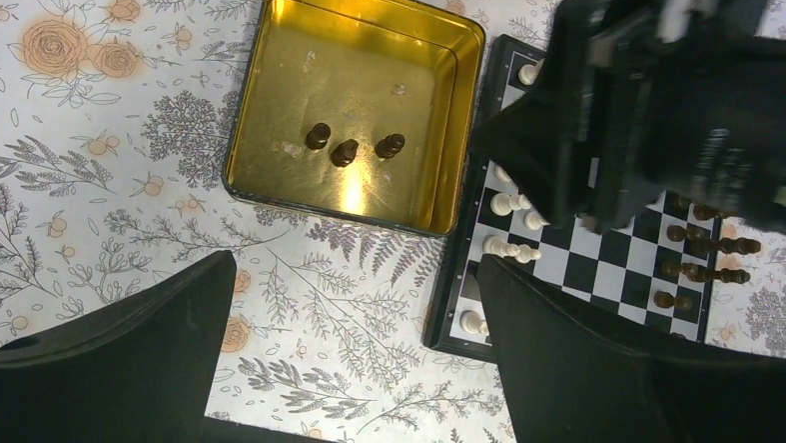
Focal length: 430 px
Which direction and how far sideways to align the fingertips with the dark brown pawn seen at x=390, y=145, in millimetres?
right by 22 millimetres

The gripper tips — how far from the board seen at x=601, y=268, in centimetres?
32.5 centimetres

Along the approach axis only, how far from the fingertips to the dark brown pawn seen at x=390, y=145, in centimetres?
16.9 centimetres

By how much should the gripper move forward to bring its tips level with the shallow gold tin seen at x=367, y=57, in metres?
0.246 metres

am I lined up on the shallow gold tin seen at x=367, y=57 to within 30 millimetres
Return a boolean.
false

